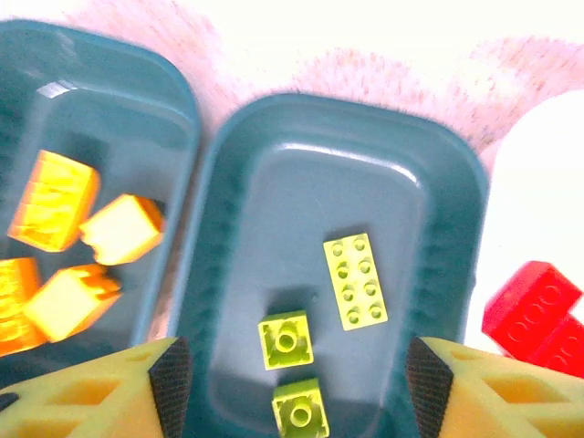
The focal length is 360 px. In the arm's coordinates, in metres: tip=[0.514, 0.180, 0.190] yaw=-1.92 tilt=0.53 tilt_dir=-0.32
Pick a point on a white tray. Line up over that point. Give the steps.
White tray: pixel (539, 182)
Where the gripper would land: (301, 285)
Offset right in the picture ≈ 0.175 m
Offset up in the picture ≈ 0.073 m
Picture right, in the arm's axes = (cos(yaw), sin(yaw)) = (cos(-1.92), sin(-1.92)) = (-0.342, -0.940)
Picture up, in the arm's axes = (-sin(yaw), cos(yaw)) = (0.940, -0.342)
Move = offset right × picture right + offset up × picture up = 0.175 × (-0.342, -0.940) + 0.073 × (0.940, -0.342) = (0.009, -0.189) m
New position = tip + move = (0.514, 0.180) + (0.009, -0.189) = (0.523, -0.009) m
Length of the move = √(0.009² + (-0.189)²) = 0.189 m
Already lined up (within 0.02 m)? 0.189 ≥ 0.02, so no
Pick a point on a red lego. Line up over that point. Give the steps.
Red lego: pixel (535, 305)
Where the gripper would land: (301, 285)
Offset right in the picture ≈ 0.154 m
Offset up in the picture ≈ -0.011 m
Picture right, in the arm's axes = (cos(yaw), sin(yaw)) = (cos(-1.92), sin(-1.92)) = (-0.342, -0.940)
Picture up, in the arm's axes = (-sin(yaw), cos(yaw)) = (0.940, -0.342)
Move = offset right × picture right + offset up × picture up = 0.154 × (-0.342, -0.940) + (-0.011) × (0.940, -0.342) = (-0.063, -0.141) m
New position = tip + move = (0.514, 0.180) + (-0.063, -0.141) = (0.451, 0.039) m
Length of the move = √((-0.063)² + (-0.141)²) = 0.154 m
Already lined up (within 0.02 m)? 0.154 ≥ 0.02, so no
